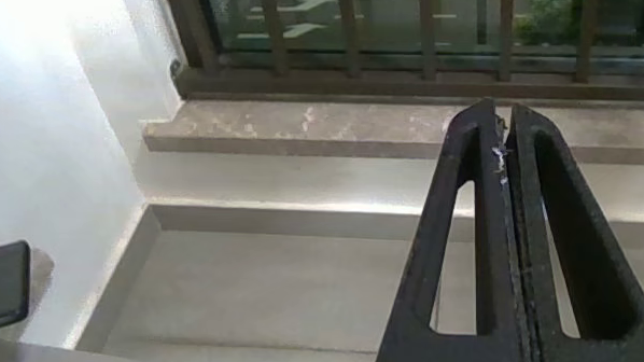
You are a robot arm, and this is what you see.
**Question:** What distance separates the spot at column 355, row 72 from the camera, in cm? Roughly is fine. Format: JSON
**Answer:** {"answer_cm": 119}

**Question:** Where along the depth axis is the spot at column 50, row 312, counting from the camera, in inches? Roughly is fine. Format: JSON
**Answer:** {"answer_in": 47}

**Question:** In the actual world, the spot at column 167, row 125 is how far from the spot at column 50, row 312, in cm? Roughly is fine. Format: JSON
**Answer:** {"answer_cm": 35}

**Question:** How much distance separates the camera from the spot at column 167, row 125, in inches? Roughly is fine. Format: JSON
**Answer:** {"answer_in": 50}

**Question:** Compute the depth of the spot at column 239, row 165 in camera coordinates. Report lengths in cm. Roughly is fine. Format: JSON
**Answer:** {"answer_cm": 132}

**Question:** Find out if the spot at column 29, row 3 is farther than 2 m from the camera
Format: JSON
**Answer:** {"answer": false}

